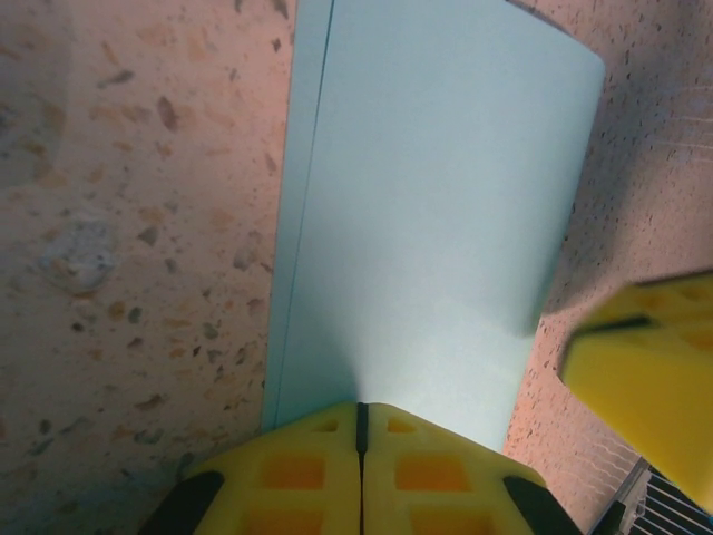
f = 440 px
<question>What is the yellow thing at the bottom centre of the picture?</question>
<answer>Closed gripper fingers</answer>
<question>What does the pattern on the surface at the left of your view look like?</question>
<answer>It is pinkish-beige with scattered brown and grey speckles, like terrazzo or speckled stone.</answer>
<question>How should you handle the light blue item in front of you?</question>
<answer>Grip it gently by an edge so that it doesn't crease or tear.</answer>
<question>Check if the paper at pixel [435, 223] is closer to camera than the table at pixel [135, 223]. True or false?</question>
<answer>false</answer>
